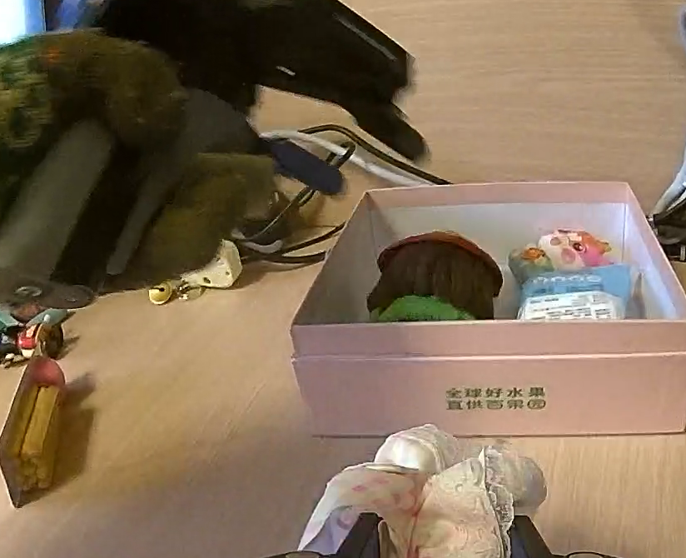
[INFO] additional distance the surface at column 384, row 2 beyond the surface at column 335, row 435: 5.9 inches
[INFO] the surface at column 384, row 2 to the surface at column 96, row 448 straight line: 15.2 inches
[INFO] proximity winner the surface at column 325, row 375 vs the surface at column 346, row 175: the surface at column 325, row 375
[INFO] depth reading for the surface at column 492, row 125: 18.9 inches
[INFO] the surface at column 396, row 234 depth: 18.2 inches
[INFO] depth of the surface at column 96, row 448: 13.6 inches
